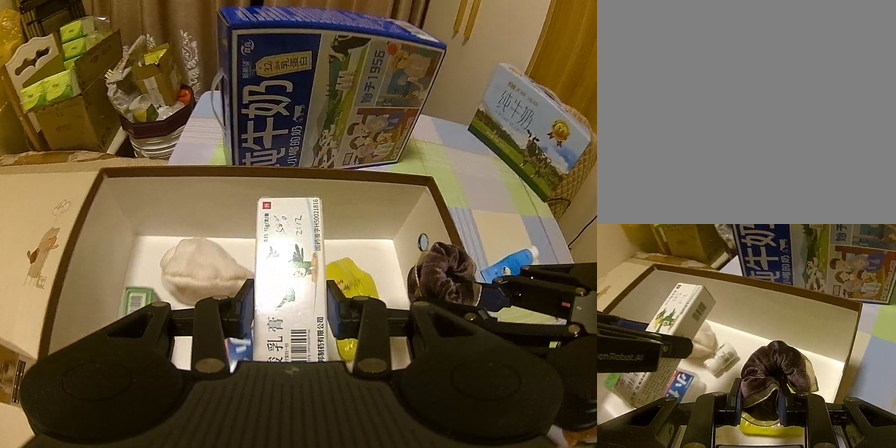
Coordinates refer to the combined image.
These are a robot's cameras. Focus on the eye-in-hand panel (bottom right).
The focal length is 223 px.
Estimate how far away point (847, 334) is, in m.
0.265
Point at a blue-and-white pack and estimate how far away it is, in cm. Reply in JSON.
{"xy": [679, 387], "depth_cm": 28.2}
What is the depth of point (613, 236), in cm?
123.0
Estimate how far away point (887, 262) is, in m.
0.306
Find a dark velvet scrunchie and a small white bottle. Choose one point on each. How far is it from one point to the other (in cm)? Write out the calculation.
Dark velvet scrunchie: pixel (778, 363), depth ≈ 13.9 cm
Small white bottle: pixel (722, 358), depth ≈ 31.7 cm
Offset in the image plane ≈ 6.8 cm
Depth offset = 31.7 - 13.9 = 17.8 cm
Total distance = sqrt(offset in the image plane^2 + depth offset^2) = sqrt(6.8^2 + 17.8^2) = 19.1 cm
